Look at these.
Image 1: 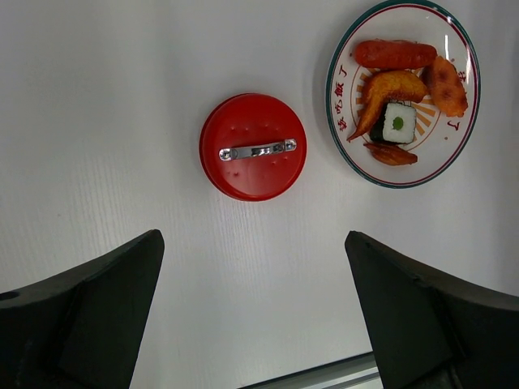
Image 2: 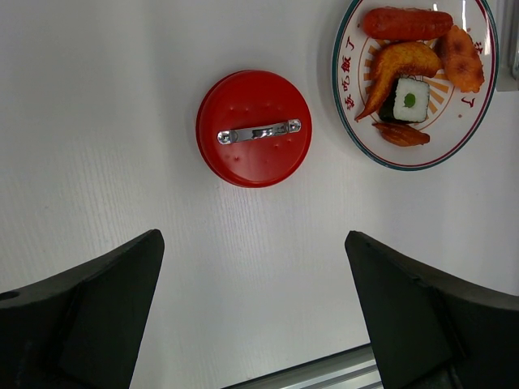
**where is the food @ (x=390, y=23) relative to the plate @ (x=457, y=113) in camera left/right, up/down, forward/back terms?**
left by 103 mm, then up by 63 mm, then back by 68 mm

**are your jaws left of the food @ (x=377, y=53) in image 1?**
yes

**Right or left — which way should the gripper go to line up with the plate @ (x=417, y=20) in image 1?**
right

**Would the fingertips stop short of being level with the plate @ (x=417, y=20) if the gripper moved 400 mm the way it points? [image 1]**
no

